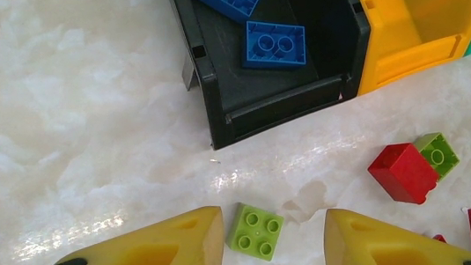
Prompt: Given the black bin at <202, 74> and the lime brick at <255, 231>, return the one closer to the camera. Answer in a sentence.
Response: Of the black bin at <202, 74> and the lime brick at <255, 231>, the shallower in depth is the black bin.

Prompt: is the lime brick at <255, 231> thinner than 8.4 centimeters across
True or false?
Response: True.

